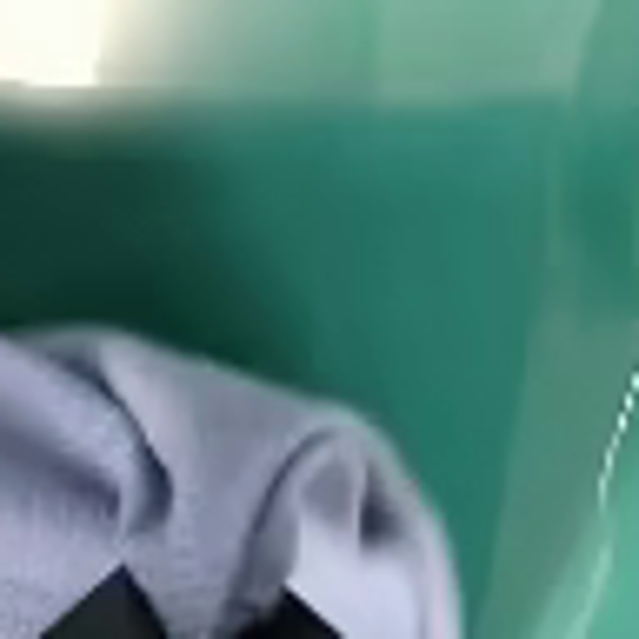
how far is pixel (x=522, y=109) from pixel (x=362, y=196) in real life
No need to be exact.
Roughly 3 centimeters.
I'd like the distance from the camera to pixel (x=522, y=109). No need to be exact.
Roughly 26 centimeters.
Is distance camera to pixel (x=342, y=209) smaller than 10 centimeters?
No.
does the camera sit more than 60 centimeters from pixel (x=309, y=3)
No.
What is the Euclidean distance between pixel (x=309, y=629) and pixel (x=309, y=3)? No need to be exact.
Roughly 14 centimeters.
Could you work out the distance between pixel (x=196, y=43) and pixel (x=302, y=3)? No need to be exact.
Roughly 2 centimeters.
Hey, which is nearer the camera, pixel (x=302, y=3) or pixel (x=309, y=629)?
Pixel (x=309, y=629).
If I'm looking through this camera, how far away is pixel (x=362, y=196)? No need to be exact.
Roughly 26 centimeters.
